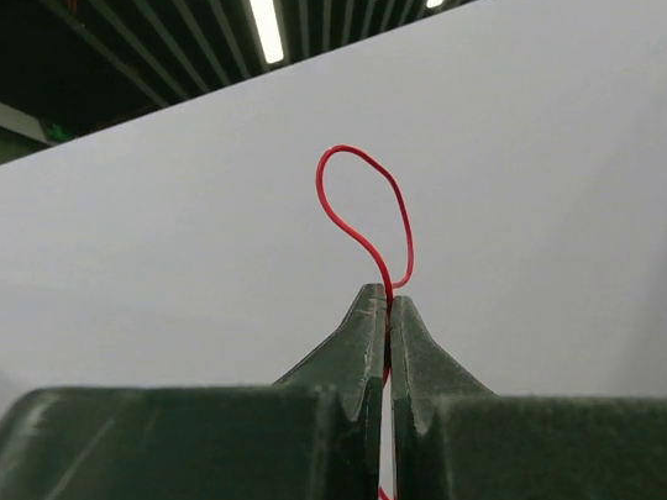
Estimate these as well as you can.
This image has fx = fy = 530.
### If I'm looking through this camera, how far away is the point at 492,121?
about 23.7 inches

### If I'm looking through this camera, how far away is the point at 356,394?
about 3.1 inches

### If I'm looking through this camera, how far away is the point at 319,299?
about 23.7 inches

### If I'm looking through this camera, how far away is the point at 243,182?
about 23.5 inches

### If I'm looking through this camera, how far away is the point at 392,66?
about 23.5 inches

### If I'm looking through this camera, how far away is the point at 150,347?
about 23.5 inches

